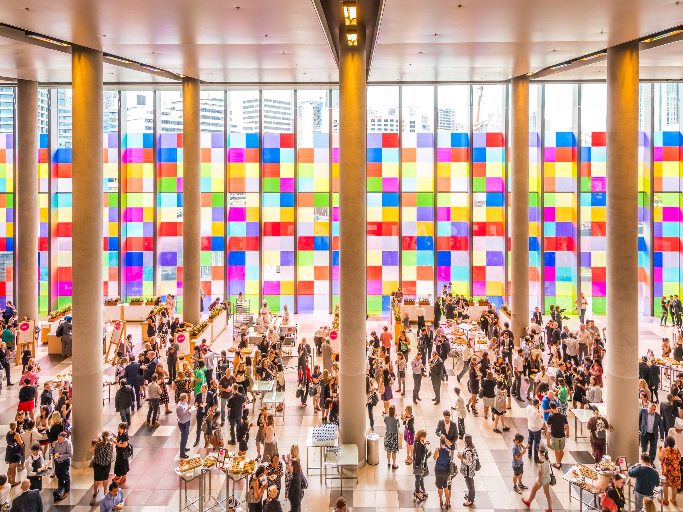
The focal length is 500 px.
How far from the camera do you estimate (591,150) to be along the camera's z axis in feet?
65.3

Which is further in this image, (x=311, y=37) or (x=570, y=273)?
(x=570, y=273)

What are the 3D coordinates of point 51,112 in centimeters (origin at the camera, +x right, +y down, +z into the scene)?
(-1187, -591, 2195)

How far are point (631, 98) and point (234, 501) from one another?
34.8 feet

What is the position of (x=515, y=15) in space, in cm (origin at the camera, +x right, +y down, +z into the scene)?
(339, -467, 950)

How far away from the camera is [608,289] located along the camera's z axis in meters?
10.2

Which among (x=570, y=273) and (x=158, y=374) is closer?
(x=158, y=374)

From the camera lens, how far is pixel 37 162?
1944 cm

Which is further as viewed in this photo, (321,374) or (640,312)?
(640,312)

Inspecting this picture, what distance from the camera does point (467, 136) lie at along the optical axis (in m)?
20.4

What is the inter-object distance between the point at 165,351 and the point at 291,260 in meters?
6.60

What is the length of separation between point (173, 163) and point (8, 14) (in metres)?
12.2

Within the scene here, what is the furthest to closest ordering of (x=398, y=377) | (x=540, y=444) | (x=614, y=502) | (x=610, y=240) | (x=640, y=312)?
(x=640, y=312), (x=398, y=377), (x=610, y=240), (x=540, y=444), (x=614, y=502)

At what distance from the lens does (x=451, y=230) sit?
20777 millimetres

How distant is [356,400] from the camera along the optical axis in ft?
33.0

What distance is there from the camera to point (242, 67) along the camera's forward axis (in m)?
15.2

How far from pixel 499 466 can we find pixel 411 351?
301 inches

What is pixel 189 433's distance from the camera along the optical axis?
11004 mm

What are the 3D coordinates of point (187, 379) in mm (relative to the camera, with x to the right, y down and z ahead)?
(-3387, 2740, 11525)

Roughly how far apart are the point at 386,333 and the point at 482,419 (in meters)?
4.13

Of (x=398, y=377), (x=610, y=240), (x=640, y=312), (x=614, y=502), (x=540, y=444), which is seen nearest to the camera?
(x=614, y=502)

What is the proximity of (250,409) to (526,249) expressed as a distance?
1030 centimetres

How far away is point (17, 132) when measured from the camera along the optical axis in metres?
21.2
